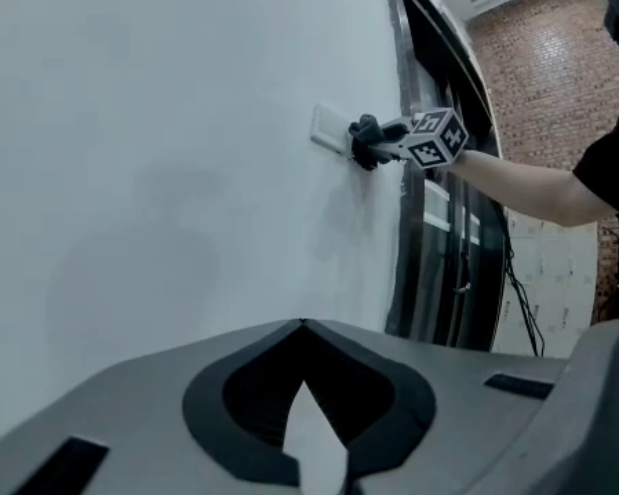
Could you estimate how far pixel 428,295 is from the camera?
Approximately 1079 mm.
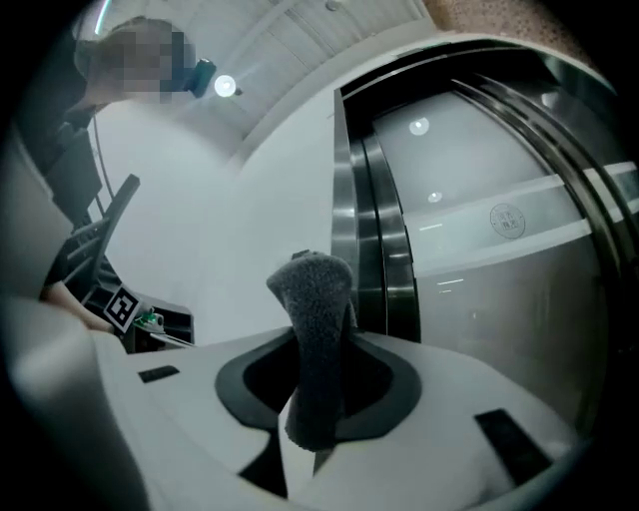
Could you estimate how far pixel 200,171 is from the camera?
Approximately 2412 mm.
